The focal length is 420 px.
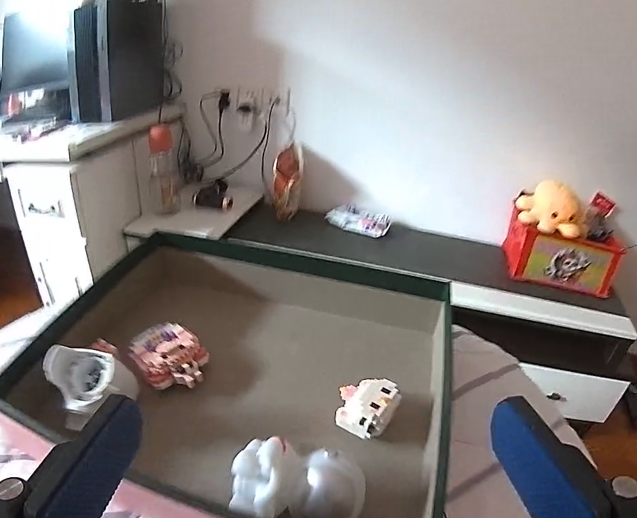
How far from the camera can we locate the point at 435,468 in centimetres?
19.7

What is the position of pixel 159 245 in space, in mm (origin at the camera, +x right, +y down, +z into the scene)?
(-152, -14, 382)

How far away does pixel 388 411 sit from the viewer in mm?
257

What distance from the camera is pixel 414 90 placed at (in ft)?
3.633

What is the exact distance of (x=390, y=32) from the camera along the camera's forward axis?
1.048 metres

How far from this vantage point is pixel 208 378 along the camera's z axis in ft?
0.967

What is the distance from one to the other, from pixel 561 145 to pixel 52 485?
1313 mm

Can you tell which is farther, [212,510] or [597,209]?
[597,209]

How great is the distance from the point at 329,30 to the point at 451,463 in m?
1.157

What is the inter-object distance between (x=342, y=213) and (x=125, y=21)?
2.854ft

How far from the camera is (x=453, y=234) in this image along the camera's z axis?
1.270m

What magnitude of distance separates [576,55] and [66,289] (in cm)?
163.1

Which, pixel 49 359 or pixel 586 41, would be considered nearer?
pixel 49 359

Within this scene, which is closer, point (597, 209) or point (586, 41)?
point (586, 41)

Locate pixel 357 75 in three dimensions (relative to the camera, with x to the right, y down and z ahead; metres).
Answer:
(0.113, -0.532, 1.128)

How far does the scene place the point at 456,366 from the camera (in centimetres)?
32.2

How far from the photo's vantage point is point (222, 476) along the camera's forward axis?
0.225 m

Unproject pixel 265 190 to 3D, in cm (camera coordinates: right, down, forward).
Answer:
(-17.1, -22.6, 135.2)

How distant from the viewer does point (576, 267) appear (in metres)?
0.993

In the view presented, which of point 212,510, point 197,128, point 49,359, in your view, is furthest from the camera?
point 197,128

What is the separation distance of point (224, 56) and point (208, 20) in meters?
0.138

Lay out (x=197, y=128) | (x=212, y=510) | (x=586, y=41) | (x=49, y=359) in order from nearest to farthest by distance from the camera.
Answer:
1. (x=212, y=510)
2. (x=49, y=359)
3. (x=586, y=41)
4. (x=197, y=128)

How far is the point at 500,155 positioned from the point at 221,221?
2.717 feet
